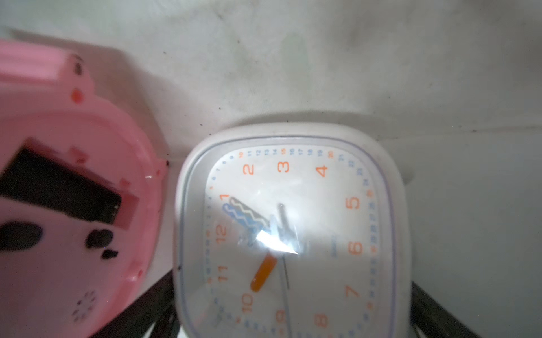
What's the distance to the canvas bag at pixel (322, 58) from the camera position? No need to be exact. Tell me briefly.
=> Roughly 68 millimeters.
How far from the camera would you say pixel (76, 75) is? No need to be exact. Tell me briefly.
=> Around 69 millimeters.
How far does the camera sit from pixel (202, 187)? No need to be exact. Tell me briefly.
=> It's 90 millimeters away.
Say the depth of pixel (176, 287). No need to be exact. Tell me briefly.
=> Approximately 79 millimeters.
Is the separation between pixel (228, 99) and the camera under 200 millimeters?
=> Yes.
